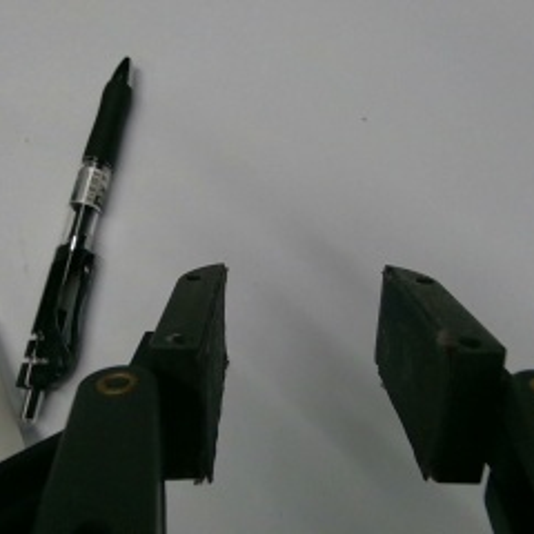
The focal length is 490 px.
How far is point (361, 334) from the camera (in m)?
0.16
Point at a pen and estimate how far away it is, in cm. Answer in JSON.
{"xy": [76, 236], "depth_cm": 17.0}
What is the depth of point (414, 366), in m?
0.08
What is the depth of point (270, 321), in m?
0.17
